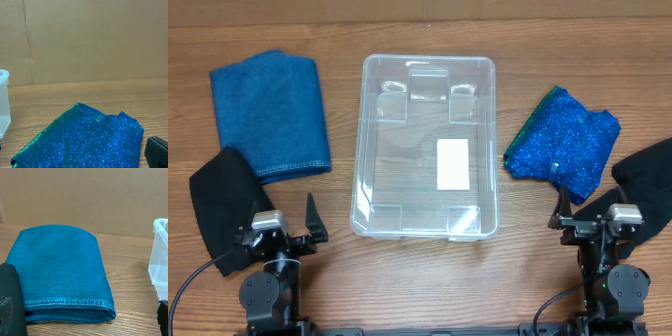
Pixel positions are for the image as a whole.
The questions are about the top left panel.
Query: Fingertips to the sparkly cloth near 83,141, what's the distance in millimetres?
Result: 218 mm
